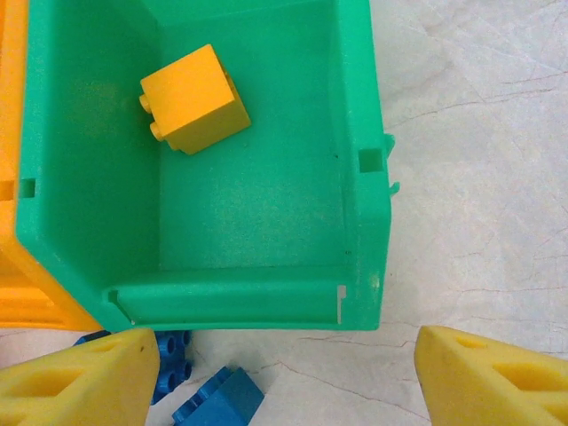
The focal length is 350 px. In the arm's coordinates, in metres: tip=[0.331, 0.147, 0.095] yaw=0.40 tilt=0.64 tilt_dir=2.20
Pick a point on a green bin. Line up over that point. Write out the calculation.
Green bin: pixel (266, 293)
Spot straight below the gripper: (305, 320)
Offset right in the picture ≈ -0.014 m
Offset up in the picture ≈ 0.011 m
Picture right, in the arm's axes = (cos(yaw), sin(yaw)) = (cos(0.40), sin(0.40)) = (0.921, 0.389)
Picture up, in the arm's axes = (-sin(yaw), cos(yaw)) = (-0.389, 0.921)
Move = offset right · picture right + offset up · picture up = -0.014 · (0.921, 0.389) + 0.011 · (-0.389, 0.921) = (-0.017, 0.005) m
New position = tip + move = (0.331, 0.147) + (-0.017, 0.005) = (0.314, 0.152) m
Distance to move = √((-0.017)² + 0.005²) = 0.018 m
Lined up already (within 0.02 m)? 0.018 < 0.02, so yes
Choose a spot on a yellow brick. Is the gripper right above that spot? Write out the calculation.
Yellow brick: pixel (195, 98)
Spot straight below the gripper: (305, 320)
Offset right in the picture ≈ -0.047 m
Offset up in the picture ≈ 0.098 m
Picture right, in the arm's axes = (cos(yaw), sin(yaw)) = (cos(0.40), sin(0.40)) = (0.921, 0.389)
Picture up, in the arm's axes = (-sin(yaw), cos(yaw)) = (-0.389, 0.921)
Move = offset right · picture right + offset up · picture up = -0.047 · (0.921, 0.389) + 0.098 · (-0.389, 0.921) = (-0.081, 0.072) m
New position = tip + move = (0.331, 0.147) + (-0.081, 0.072) = (0.250, 0.219) m
Distance to move = √((-0.081)² + 0.072²) = 0.108 m
Lined up (within 0.02 m)? 0.108 ≥ 0.02, so no
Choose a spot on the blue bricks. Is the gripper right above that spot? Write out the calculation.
Blue bricks: pixel (216, 400)
Spot straight below the gripper: (305, 320)
Offset right in the picture ≈ -0.038 m
Offset up in the picture ≈ -0.034 m
Picture right, in the arm's axes = (cos(yaw), sin(yaw)) = (cos(0.40), sin(0.40)) = (0.921, 0.389)
Picture up, in the arm's axes = (-sin(yaw), cos(yaw)) = (-0.389, 0.921)
Move = offset right · picture right + offset up · picture up = -0.038 · (0.921, 0.389) + (-0.034) · (-0.389, 0.921) = (-0.022, -0.046) m
New position = tip + move = (0.331, 0.147) + (-0.022, -0.046) = (0.309, 0.101) m
Distance to move = √((-0.022)² + (-0.046)²) = 0.051 m
Lined up (within 0.02 m)? 0.051 ≥ 0.02, so no
